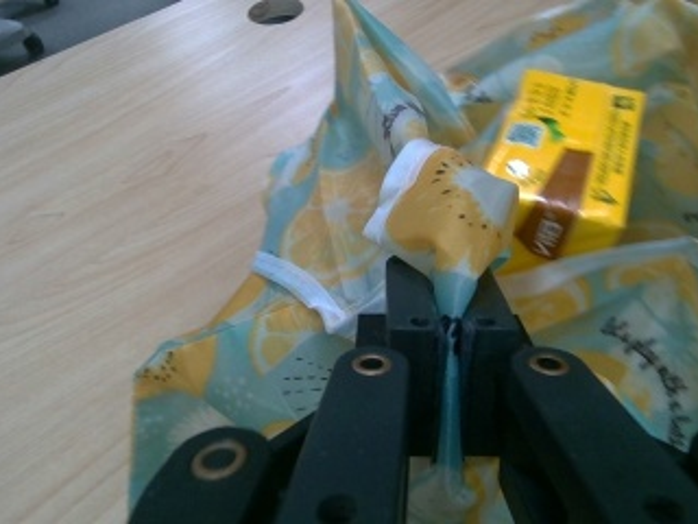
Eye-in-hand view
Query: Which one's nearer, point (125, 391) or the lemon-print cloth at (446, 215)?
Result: lemon-print cloth at (446, 215)
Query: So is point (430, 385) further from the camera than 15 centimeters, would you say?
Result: no
